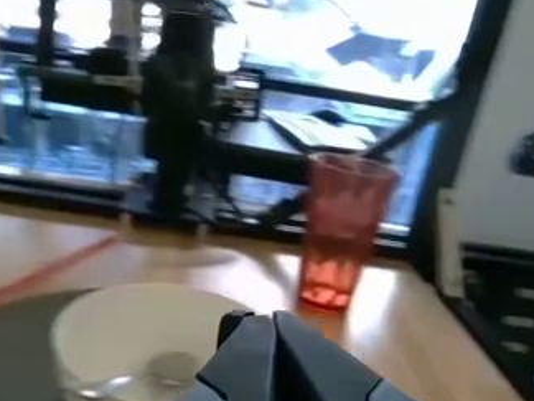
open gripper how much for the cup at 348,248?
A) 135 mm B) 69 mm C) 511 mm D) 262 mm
B
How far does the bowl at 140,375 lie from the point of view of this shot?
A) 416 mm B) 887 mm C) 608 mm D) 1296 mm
A
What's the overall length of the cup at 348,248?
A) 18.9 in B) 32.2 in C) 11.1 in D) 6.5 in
D
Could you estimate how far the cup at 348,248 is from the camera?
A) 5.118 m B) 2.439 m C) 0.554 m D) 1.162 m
C
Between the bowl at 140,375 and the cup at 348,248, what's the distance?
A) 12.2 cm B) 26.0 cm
B
